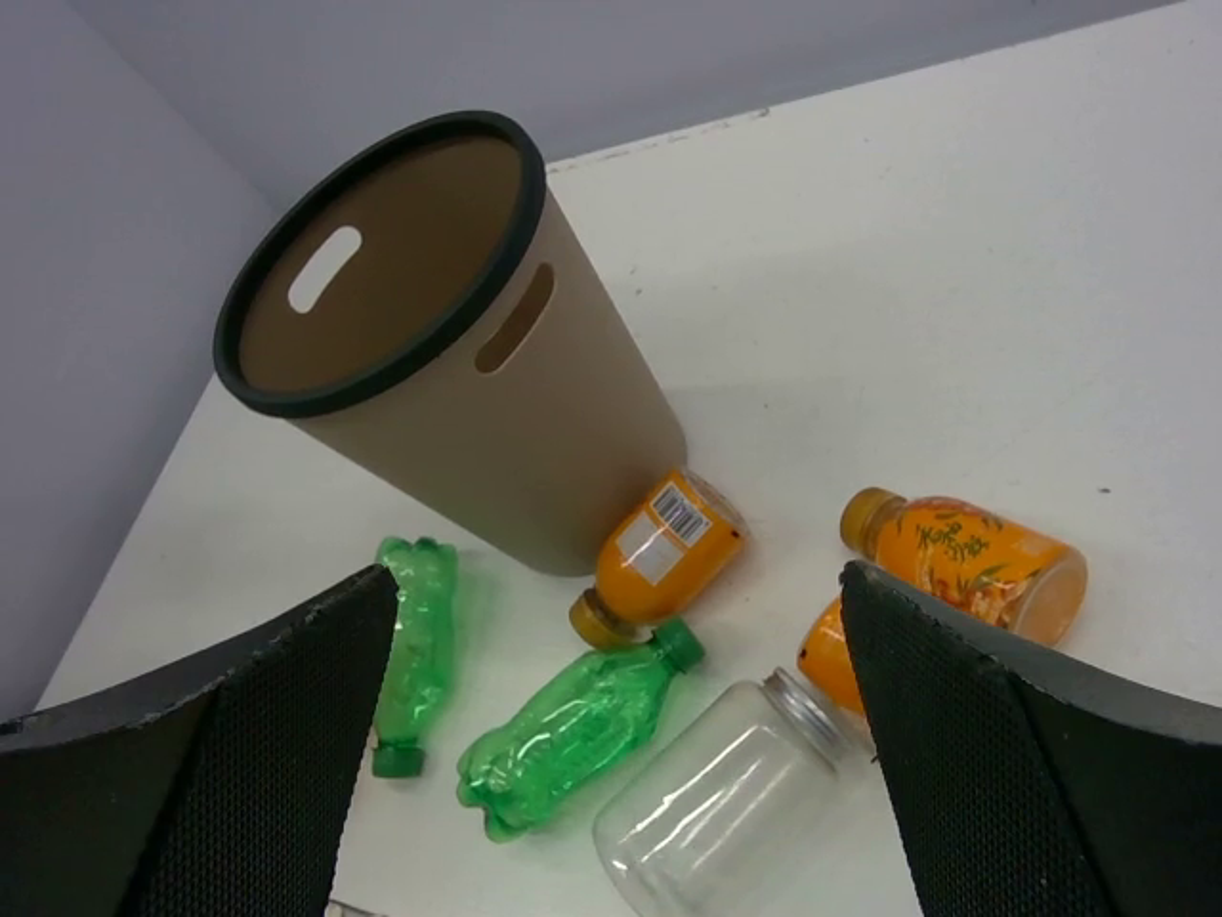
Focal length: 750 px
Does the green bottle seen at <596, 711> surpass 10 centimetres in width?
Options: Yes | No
No
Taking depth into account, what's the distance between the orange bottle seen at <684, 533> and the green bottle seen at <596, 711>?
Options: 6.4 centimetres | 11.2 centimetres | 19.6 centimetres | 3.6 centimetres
11.2 centimetres
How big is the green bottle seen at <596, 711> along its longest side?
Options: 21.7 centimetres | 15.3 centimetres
15.3 centimetres
